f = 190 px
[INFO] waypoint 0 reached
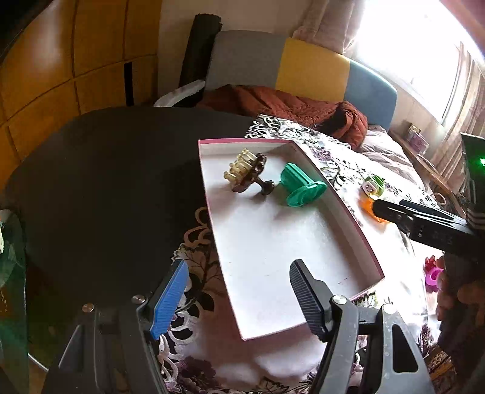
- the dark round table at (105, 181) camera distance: 25.3 centimeters
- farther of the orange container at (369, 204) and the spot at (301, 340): the orange container at (369, 204)
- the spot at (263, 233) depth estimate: 22.9 centimeters
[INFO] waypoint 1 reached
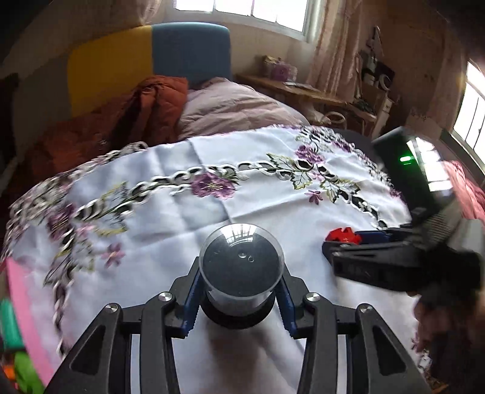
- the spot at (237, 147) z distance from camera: 32.2 centimeters
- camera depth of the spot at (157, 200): 21.7 centimeters
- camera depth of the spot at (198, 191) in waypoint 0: 26.6 centimeters
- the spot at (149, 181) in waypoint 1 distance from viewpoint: 23.7 centimeters
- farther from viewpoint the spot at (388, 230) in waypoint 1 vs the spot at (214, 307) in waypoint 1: the spot at (388, 230) in waypoint 1
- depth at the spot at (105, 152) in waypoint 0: 30.6 centimeters
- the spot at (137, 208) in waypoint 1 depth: 20.3 centimeters
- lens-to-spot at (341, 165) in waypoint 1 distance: 33.6 centimeters
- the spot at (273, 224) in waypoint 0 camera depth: 24.0 centimeters
